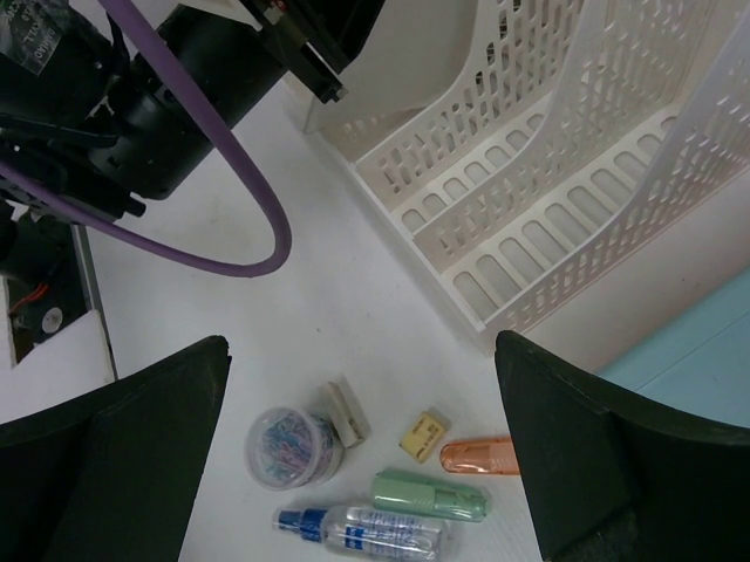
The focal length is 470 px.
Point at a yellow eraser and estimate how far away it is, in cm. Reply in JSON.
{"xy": [428, 430], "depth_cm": 34.8}
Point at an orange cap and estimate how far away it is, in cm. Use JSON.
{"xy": [481, 456], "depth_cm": 33.1}
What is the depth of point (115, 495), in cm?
8.6
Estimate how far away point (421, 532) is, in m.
0.32
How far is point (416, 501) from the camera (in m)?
0.33
